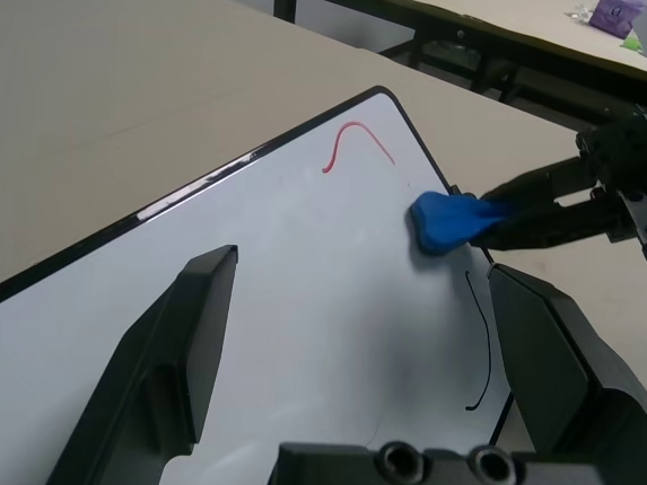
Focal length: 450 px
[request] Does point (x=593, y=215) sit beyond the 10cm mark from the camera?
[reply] yep
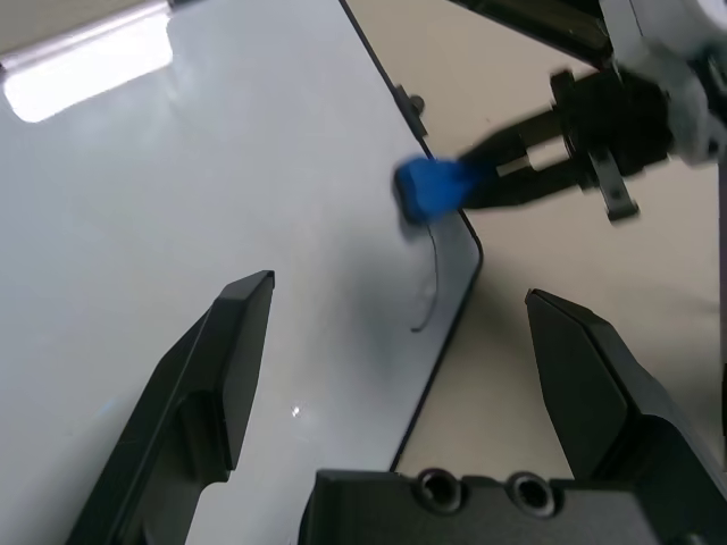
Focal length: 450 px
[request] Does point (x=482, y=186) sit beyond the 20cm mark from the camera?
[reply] yep
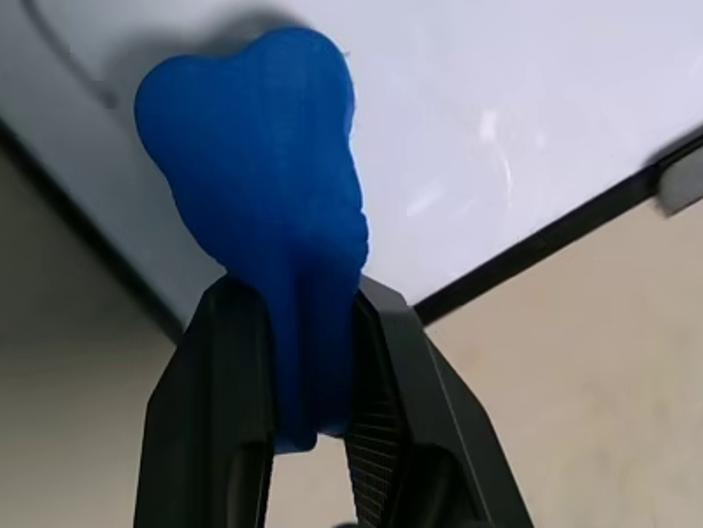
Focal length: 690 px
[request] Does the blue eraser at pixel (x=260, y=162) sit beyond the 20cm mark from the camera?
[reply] nope
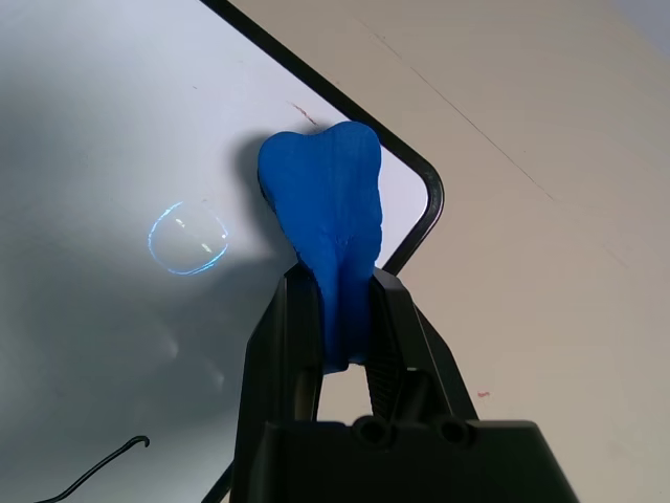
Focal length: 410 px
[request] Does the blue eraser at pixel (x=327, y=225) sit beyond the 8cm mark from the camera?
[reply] yep
